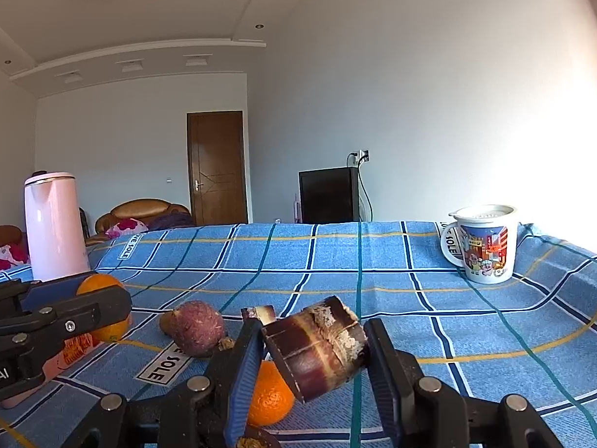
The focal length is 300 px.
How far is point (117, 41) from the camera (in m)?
2.407
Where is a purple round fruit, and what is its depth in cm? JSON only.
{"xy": [197, 327], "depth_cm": 22.1}
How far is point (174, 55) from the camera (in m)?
3.076
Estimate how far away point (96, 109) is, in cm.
322.0
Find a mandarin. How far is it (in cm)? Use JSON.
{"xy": [270, 392], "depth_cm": 15.5}
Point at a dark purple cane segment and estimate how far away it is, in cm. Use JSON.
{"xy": [315, 354], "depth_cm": 9.6}
